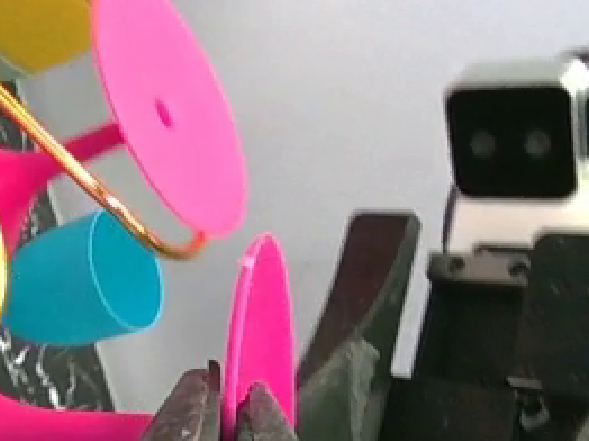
If you measured straight from the point at <52, 316> to the point at <515, 232> with a ruler, what would you get in cm?
Answer: 33.1 cm
What's the range from the camera to the point at <52, 316> in cm?
Answer: 53.0 cm
Quick check: how far is the point at <10, 217> from the point at <320, 73> in cm?
Answer: 51.5 cm
what is distance between the point at <578, 79> and the point at <79, 172>
Answer in cm.
Answer: 15.1 cm
What's the distance to the point at <320, 73> from the camera position in cm?
Answer: 74.8 cm
Is the point at <10, 217> at a shallower depth than the point at <79, 172>?
Answer: nope
What's the camera's distance to the point at <342, 106> in cm?
Answer: 74.2 cm
